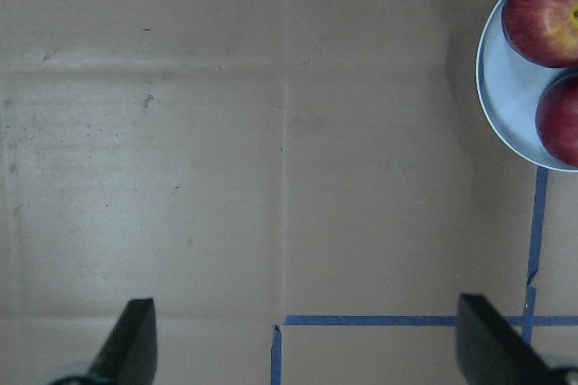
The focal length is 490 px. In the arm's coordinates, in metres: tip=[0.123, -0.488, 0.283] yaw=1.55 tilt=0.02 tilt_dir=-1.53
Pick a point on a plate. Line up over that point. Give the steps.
Plate: pixel (511, 82)
Spot straight below the gripper: (287, 165)
Gap right in the picture ~ 0.191 m
Gap up in the picture ~ 0.071 m
Picture right, in the arm's axes = (cos(yaw), sin(yaw)) = (cos(1.55), sin(1.55)) = (0.021, 1.000)
Picture up, in the arm's axes = (-sin(yaw), cos(yaw)) = (-1.000, 0.021)
Move = gap right * picture right + gap up * picture up = 0.191 * (0.021, 1.000) + 0.071 * (-1.000, 0.021) = (-0.067, 0.192) m
Goal = tip + move = (0.123, -0.488) + (-0.067, 0.192) = (0.056, -0.296) m
Length of the move = sqrt((-0.067)**2 + 0.192**2) = 0.203 m
Lined up before moving (within 0.02 m)? 0.203 >= 0.02, so no
